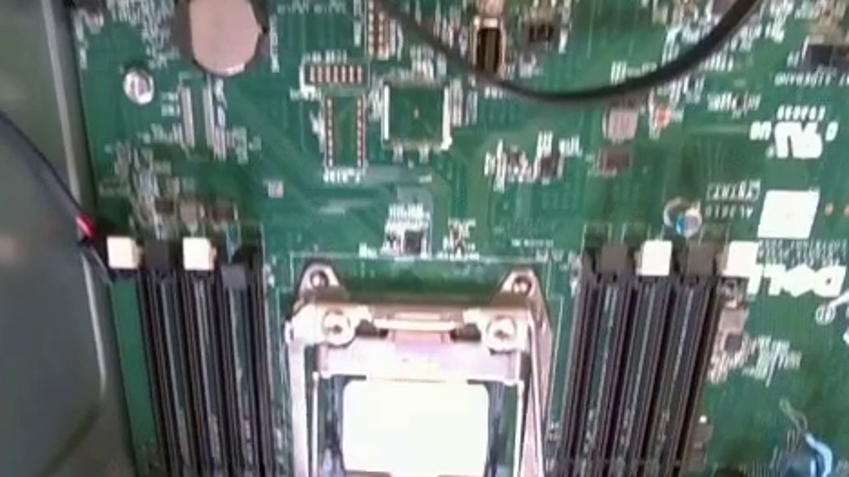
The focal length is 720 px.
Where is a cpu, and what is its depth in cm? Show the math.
Position in the image: (409, 423)
Edge pixels: (343, 428), (486, 434)
Size in pixels = sqrt((486 - 343)**2 + (434 - 428)**2) = 143 px
Physical size ~ 4.2 cm
Distance from the camera = focal length * physical size / size in pixels = 720 * 4.2 / 143 = 21.1 cm
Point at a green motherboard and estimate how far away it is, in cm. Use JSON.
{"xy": [497, 171], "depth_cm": 18.7}
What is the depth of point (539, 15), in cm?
17.1
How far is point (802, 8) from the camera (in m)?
0.17
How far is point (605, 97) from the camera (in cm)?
16.5
